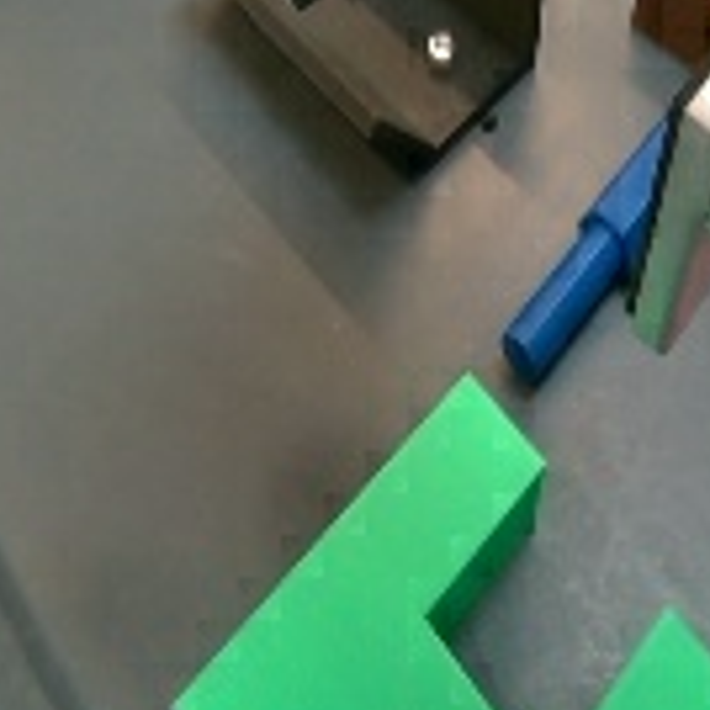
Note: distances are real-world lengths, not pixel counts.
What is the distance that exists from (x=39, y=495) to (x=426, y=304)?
127 mm

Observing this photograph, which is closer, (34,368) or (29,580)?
(29,580)

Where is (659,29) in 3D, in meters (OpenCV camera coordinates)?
(0.120, -0.097, 0.311)

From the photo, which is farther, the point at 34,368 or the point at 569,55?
the point at 569,55

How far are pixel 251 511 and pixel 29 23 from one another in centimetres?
19.8

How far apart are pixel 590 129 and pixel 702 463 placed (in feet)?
0.349

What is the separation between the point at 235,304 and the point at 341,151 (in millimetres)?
61

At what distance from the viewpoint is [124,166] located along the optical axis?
313 millimetres

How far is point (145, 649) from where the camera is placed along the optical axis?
0.786 ft

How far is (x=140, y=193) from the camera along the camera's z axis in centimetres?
30.7

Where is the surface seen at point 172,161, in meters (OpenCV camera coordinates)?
(-0.067, -0.054, 0.312)

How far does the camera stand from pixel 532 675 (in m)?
0.225

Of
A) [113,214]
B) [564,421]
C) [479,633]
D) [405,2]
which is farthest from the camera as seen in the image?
[405,2]

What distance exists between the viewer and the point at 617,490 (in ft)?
0.799

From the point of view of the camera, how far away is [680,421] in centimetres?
25.0

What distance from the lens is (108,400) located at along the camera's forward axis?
0.895 ft

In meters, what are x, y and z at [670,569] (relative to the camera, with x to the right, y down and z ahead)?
(0.090, 0.046, 0.232)

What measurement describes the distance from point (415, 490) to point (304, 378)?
6.4cm

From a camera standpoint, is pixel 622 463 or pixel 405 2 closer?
pixel 622 463

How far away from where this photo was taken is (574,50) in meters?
0.318

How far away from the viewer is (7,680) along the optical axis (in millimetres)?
227

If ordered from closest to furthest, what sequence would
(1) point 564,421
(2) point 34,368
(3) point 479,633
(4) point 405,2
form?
1. (3) point 479,633
2. (1) point 564,421
3. (2) point 34,368
4. (4) point 405,2

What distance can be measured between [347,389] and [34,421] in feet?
0.324
